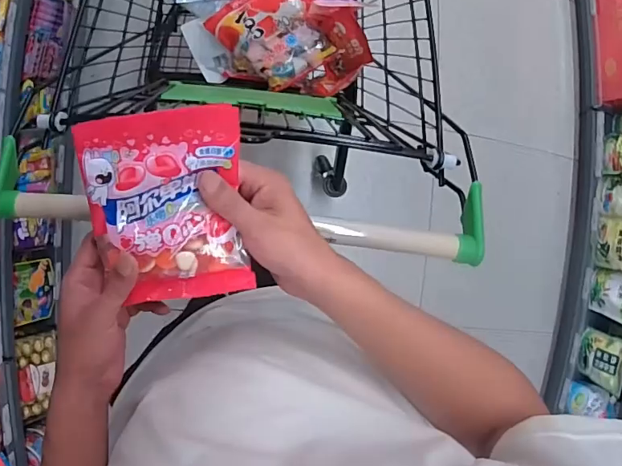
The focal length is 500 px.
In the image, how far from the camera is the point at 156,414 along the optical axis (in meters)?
0.326

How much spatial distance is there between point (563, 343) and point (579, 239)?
328 mm

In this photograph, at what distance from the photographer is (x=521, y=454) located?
0.278 metres

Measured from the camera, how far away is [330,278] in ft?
1.202

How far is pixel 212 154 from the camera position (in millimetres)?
341

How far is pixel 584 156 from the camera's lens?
1.388 meters

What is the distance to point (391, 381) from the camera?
36.6 cm

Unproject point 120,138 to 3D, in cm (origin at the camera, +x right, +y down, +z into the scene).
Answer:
(-13.1, -7.0, 32.6)

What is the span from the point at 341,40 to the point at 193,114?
23.87 inches

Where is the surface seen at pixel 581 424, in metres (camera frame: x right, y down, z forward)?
(0.203, 0.129, 0.303)

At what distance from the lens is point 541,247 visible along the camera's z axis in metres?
1.428

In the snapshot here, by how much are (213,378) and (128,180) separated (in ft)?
0.513

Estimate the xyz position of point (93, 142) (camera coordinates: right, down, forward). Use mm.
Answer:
(-152, -69, 325)

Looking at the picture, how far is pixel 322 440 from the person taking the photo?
27.9 cm

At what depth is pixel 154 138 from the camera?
332 millimetres
